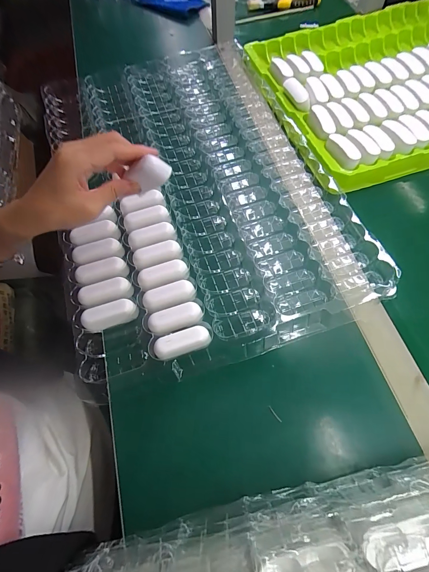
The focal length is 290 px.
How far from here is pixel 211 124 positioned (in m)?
0.520

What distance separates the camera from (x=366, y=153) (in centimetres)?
43.0

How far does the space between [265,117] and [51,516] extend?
634mm

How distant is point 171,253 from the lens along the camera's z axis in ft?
1.238

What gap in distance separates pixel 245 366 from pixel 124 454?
0.157 metres

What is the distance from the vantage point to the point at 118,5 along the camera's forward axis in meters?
0.721

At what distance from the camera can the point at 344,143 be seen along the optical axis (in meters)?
0.440

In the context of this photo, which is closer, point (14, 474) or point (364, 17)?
point (14, 474)

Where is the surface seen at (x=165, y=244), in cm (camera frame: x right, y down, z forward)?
(-6.4, -5.5, 38.0)

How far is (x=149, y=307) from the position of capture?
0.350 meters

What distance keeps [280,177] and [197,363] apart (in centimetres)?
30.7

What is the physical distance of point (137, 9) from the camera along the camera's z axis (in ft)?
2.446

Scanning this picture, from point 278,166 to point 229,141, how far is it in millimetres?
102

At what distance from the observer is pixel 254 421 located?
32.3 cm

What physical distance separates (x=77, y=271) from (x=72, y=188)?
0.122m

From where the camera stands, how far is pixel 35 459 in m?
0.314

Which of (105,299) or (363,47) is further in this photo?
(363,47)

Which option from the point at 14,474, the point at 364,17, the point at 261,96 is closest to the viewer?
the point at 14,474

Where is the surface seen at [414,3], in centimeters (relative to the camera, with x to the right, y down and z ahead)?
(41.7, -58.9, 60.8)

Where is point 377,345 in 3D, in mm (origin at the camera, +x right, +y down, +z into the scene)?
(190, 69, 339)

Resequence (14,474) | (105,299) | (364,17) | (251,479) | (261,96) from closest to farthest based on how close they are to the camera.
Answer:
(14,474)
(251,479)
(105,299)
(261,96)
(364,17)

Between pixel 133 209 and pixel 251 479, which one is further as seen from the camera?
pixel 133 209

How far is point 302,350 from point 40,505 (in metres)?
0.316
